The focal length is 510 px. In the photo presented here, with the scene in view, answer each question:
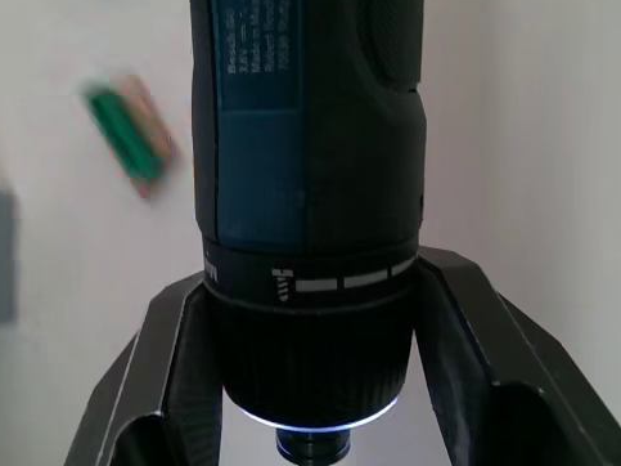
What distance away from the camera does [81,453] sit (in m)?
0.058

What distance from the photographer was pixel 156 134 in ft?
0.643

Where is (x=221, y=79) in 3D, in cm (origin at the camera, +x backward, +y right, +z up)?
(-7.0, -1.3, 2.2)

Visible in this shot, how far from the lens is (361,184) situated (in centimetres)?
7.2

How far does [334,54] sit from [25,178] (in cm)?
21.8

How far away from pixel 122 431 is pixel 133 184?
16.1 cm

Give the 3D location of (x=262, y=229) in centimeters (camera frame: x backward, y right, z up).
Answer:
(-7.3, -0.7, 0.0)

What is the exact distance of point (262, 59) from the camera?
68 millimetres

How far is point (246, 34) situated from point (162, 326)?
1.72 inches

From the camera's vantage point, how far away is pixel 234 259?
7.6 cm

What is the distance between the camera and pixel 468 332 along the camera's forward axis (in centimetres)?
6.8

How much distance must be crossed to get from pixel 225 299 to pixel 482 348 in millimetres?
38

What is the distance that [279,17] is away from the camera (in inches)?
2.58

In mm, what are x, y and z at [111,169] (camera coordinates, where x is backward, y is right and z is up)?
(-209, -85, 27)

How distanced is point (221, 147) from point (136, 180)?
141 millimetres

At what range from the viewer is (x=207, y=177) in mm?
75

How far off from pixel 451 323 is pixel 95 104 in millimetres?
172

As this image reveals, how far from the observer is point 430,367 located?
0.284ft
